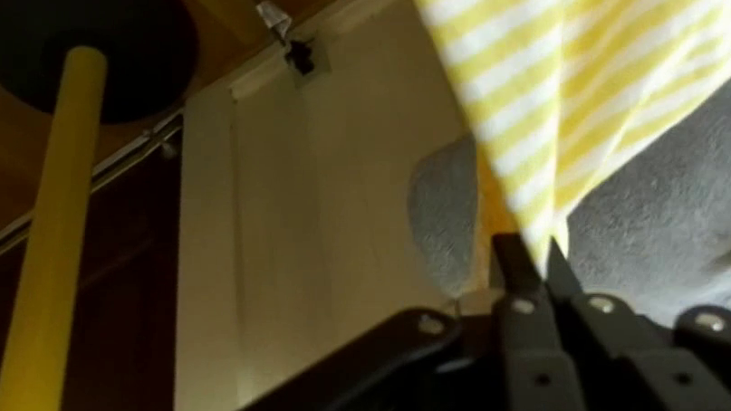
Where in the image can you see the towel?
(559, 38)

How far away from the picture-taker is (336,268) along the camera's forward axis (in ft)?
2.94

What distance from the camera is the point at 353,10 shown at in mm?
1211

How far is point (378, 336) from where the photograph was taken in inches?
4.63

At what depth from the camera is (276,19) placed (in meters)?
1.15

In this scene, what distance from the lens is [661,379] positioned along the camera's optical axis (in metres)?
0.10

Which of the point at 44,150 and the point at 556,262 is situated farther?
the point at 44,150

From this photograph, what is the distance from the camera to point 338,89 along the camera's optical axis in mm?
1137

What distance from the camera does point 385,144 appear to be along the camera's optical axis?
3.271 ft

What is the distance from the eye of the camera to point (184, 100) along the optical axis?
1.34 m

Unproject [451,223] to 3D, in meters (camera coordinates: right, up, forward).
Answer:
(0.058, -0.012, 0.444)

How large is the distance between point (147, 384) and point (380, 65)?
24.61 inches

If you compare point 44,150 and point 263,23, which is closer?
point 263,23

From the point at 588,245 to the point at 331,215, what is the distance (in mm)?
587

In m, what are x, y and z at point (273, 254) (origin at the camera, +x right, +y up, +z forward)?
(-0.134, -0.072, 0.985)

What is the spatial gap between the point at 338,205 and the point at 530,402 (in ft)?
2.89

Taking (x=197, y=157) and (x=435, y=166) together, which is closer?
(x=435, y=166)

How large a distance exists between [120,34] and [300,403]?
1163 mm
